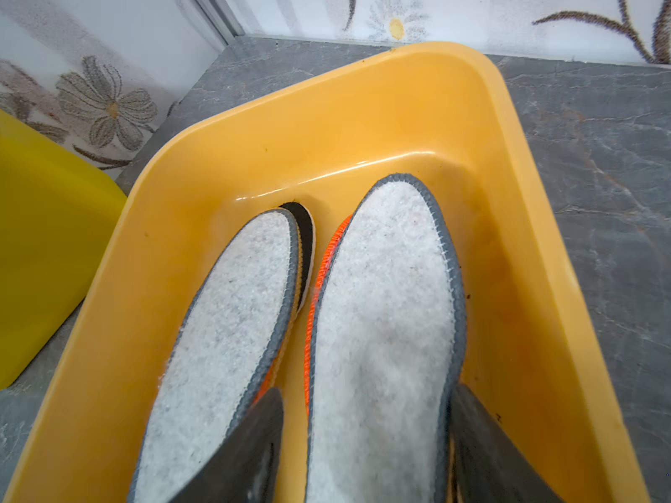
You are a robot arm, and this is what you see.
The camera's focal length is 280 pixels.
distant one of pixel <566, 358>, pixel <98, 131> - Pixel <98, 131>
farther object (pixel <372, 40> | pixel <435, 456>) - Pixel <372, 40>
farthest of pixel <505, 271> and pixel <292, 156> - Pixel <292, 156>
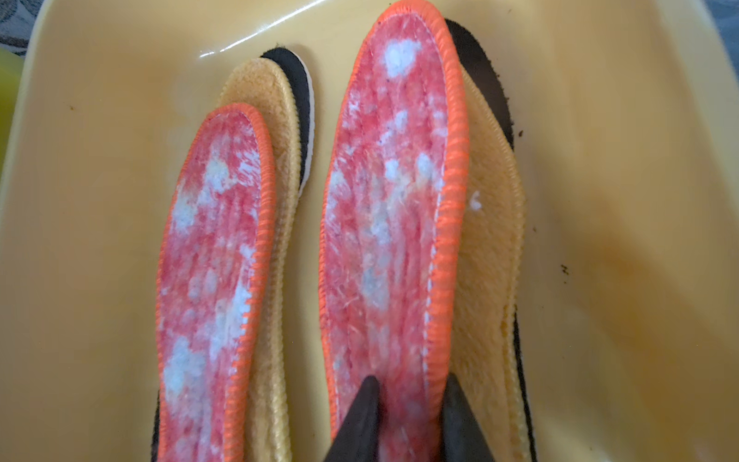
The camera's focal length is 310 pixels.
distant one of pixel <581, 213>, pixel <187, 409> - Pixel <187, 409>
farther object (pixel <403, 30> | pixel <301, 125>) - Pixel <301, 125>
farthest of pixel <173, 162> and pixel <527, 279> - Pixel <173, 162>
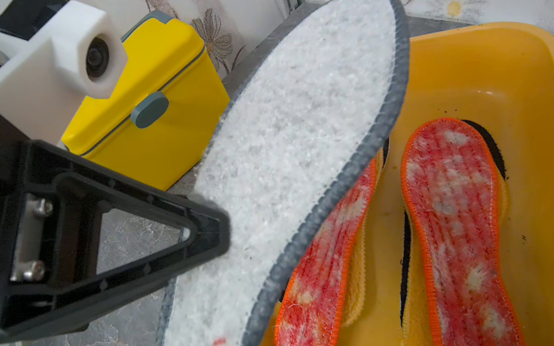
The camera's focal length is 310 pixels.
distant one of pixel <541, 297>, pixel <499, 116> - Pixel <499, 116>
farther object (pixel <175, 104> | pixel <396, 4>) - Pixel <175, 104>
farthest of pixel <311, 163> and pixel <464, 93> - Pixel <464, 93>
